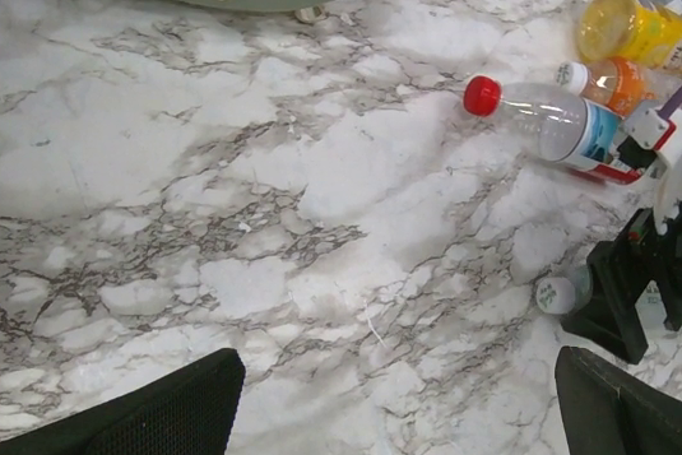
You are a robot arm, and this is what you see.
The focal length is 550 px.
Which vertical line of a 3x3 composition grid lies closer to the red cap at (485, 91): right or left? right
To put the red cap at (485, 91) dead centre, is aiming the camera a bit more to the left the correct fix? no
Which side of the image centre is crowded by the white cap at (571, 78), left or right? right
